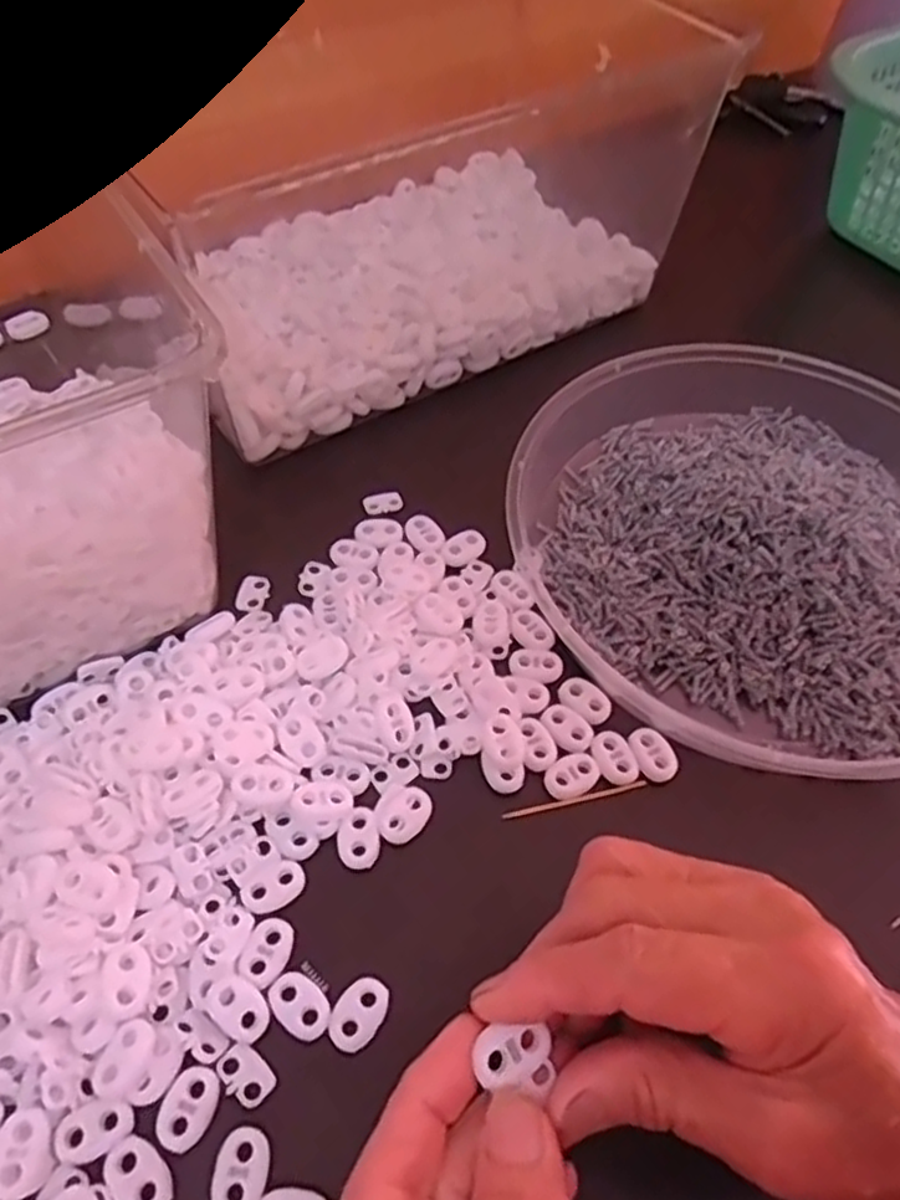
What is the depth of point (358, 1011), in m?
0.268
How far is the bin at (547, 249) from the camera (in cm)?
45.4
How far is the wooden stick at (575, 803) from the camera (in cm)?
31.9
